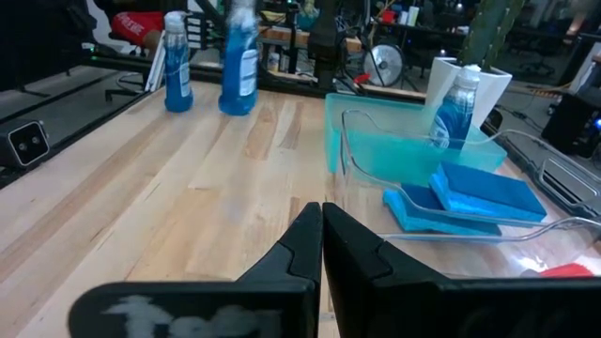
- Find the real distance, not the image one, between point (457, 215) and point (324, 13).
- As the crow flies, point (457, 215) to point (324, 13) is 52.2cm.
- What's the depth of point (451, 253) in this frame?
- The camera sees point (451, 253) at a depth of 34.0cm.
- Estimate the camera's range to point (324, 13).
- The distance between the lens and point (324, 13) is 65.9cm.
